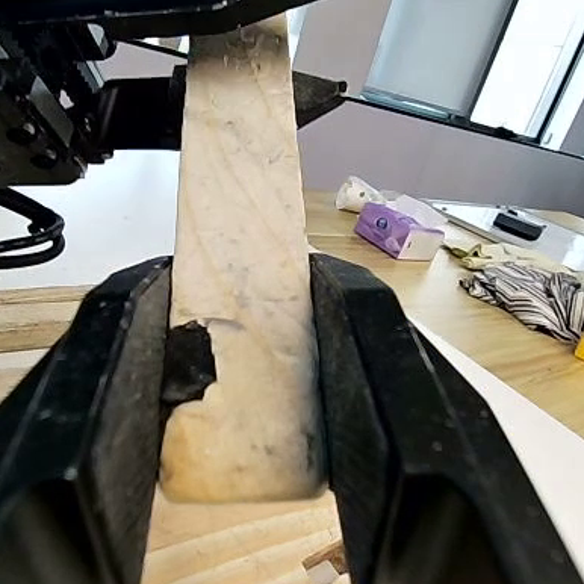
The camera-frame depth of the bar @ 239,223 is 4.0 inches.
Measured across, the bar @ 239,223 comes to 1.1 inches.
